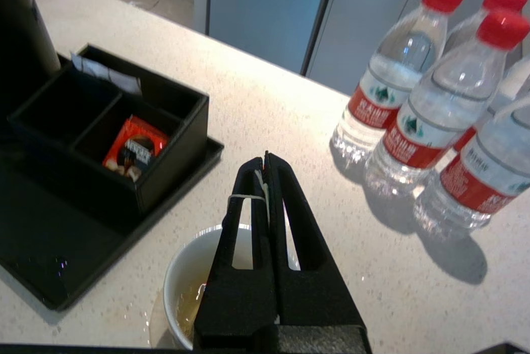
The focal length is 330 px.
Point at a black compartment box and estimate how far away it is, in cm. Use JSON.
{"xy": [67, 121], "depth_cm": 38.5}
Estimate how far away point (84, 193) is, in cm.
33.6
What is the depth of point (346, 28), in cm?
139.8
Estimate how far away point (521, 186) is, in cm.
27.8
